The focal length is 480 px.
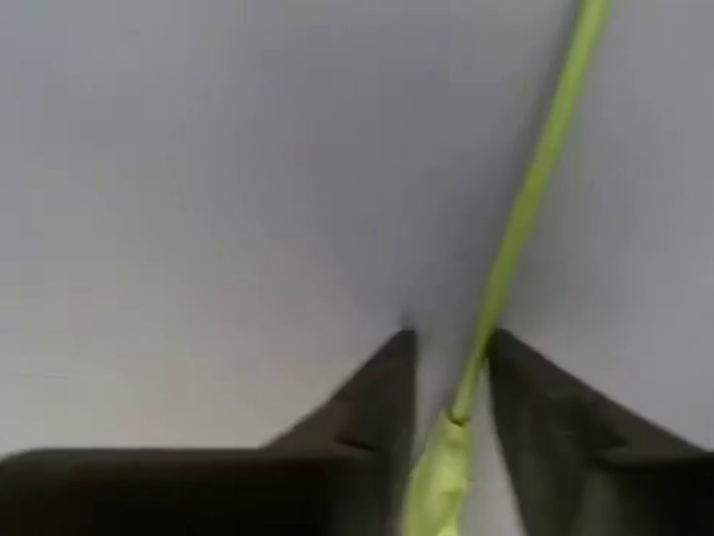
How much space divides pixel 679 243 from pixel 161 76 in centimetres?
10.3

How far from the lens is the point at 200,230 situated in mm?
100

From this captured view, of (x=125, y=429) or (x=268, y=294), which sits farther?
(x=125, y=429)

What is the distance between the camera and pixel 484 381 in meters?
0.104

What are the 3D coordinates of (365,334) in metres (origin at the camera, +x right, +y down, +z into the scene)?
(0.002, 0.015, 0.107)

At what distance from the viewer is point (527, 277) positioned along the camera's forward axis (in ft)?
0.319

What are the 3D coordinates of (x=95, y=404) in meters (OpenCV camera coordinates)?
(-0.063, 0.033, 0.123)

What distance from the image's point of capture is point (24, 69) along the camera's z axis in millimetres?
90

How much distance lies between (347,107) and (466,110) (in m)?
0.021

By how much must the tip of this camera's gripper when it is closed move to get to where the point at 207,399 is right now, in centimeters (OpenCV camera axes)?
(-5.8, 1.3, 1.3)

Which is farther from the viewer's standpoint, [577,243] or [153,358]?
[153,358]

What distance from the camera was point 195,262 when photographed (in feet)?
0.339

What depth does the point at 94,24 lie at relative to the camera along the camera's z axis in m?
0.085

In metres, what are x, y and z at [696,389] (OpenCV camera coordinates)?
(0.081, 0.029, 0.106)

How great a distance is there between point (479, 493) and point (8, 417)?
0.390 feet

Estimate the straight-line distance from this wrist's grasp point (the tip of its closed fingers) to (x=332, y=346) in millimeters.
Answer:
28

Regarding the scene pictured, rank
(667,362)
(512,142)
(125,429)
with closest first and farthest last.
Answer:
(512,142), (667,362), (125,429)

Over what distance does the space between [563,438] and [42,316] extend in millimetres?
110

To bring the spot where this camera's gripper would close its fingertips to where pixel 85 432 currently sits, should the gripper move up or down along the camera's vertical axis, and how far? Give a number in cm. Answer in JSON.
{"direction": "down", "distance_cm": 2.3}

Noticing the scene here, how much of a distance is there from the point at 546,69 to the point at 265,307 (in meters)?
0.073

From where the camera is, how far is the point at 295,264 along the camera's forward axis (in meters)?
0.100

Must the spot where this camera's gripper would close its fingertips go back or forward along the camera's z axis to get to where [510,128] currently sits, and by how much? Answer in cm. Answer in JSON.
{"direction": "back", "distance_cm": 2.5}

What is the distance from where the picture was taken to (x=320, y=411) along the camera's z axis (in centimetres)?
6.8

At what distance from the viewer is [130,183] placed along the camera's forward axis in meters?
0.097

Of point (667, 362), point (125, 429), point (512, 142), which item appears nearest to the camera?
point (512, 142)

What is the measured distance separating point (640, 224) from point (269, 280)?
76 mm
